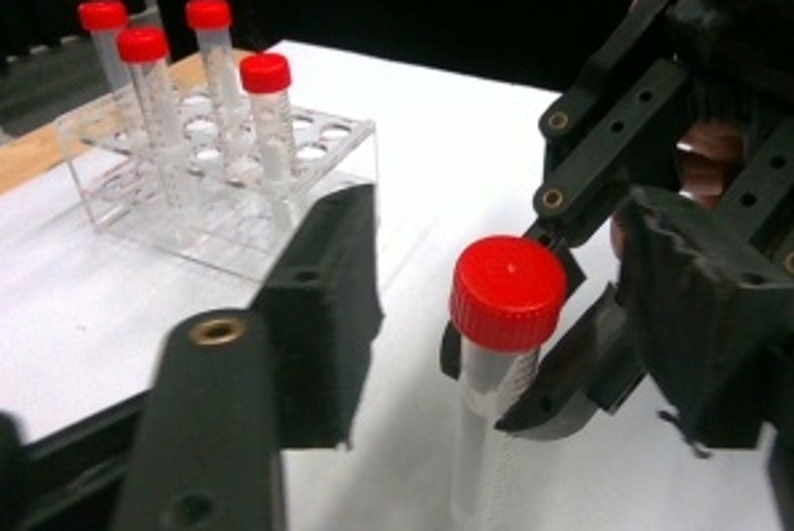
The red cap at pixel (507, 284) measures 0.02m across.
The red cap at pixel (507, 284) lies at roughly 0.11m from the camera.
